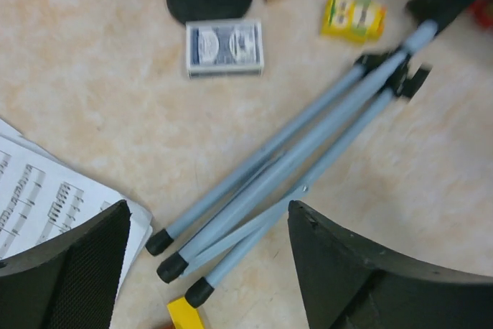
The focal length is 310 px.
How far do I shift left or right to line up with the yellow block @ (184, 313)?
Options: left by 2.4 cm | right by 2.4 cm
left by 2.4 cm
What depth does the camera see the yellow block @ (184, 313) at?
Options: 167.0 cm | 29.4 cm | 93.6 cm | 52.4 cm
29.4 cm
